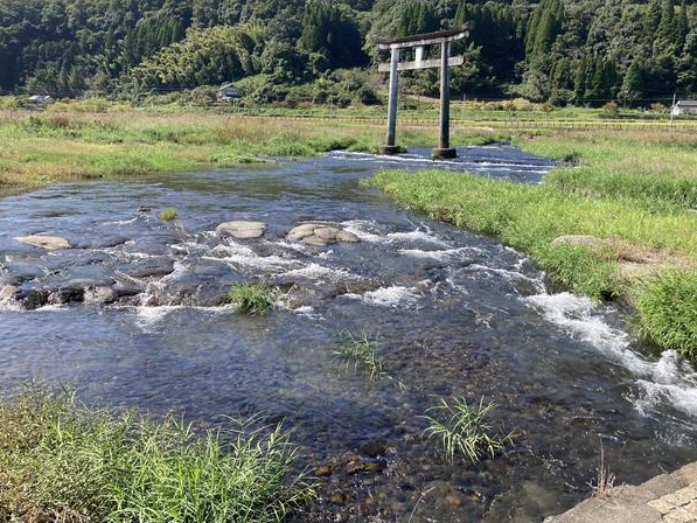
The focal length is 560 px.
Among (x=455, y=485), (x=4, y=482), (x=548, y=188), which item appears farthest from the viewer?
(x=548, y=188)

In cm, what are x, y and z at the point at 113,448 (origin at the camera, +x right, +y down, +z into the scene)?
(-190, 152, 463)

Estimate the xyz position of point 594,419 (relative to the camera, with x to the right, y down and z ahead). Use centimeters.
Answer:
(272, 175, 611)

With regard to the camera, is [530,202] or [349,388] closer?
[349,388]

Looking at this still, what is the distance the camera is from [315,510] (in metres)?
4.70

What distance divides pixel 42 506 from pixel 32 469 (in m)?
0.40

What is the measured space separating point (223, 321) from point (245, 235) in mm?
5314

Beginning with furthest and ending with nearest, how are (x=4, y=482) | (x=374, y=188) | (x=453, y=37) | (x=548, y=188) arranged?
(x=453, y=37), (x=374, y=188), (x=548, y=188), (x=4, y=482)

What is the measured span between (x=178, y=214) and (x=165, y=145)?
17.3 m

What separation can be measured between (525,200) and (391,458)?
12.4 meters

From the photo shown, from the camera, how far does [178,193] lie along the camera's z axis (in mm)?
19809

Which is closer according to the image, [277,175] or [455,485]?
[455,485]

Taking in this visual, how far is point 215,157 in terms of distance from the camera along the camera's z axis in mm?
28954

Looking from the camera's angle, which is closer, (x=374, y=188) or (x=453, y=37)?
(x=374, y=188)

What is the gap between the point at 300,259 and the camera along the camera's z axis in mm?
11985

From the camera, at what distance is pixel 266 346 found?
313 inches

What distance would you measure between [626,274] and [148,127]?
33.9m

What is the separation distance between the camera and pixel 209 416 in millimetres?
6072

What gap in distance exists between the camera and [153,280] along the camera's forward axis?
412 inches

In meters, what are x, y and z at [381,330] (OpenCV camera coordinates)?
(0.51, 1.07, 8.60)

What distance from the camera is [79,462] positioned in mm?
4286

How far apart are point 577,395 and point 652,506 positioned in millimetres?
2614

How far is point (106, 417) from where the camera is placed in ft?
17.5
